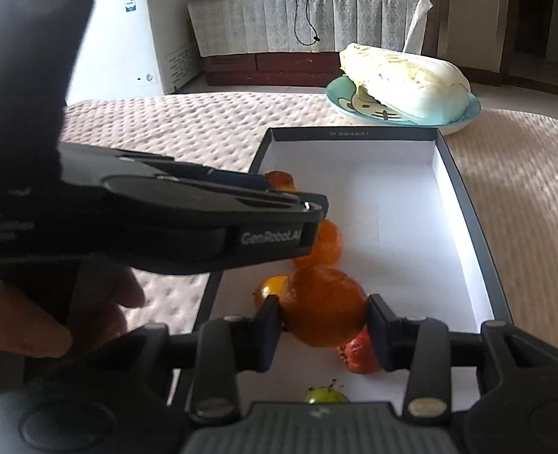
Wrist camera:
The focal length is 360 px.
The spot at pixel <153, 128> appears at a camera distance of 19.6 inches.
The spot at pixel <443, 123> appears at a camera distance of 15.1 inches.
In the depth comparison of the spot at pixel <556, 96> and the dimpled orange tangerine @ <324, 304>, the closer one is the dimpled orange tangerine @ <324, 304>.
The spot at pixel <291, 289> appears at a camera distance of 5.3 inches.
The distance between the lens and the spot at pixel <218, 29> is 67.0 inches.
